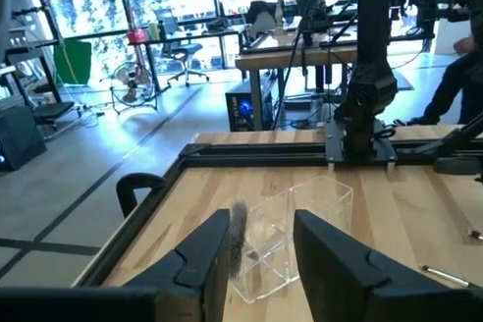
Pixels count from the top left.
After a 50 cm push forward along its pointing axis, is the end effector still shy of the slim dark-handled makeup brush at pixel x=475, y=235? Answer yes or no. no
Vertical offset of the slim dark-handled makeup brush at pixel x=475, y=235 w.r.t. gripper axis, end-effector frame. 16.7 cm down
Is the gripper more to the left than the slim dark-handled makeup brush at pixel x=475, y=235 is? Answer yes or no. yes
